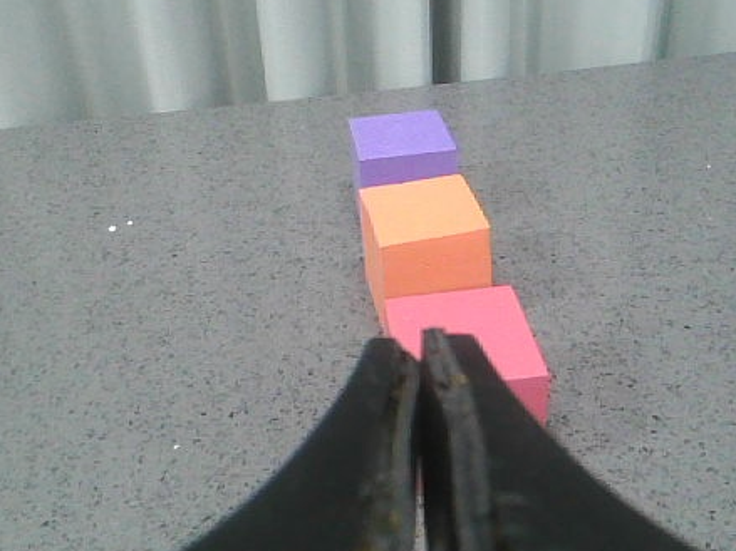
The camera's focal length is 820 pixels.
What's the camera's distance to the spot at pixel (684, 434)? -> The z-distance from the camera to the spot at pixel (684, 434) is 0.376 m.
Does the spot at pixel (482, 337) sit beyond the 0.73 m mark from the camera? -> No
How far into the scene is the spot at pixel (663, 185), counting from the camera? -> From the lens, the spot at pixel (663, 185) is about 0.548 m away.
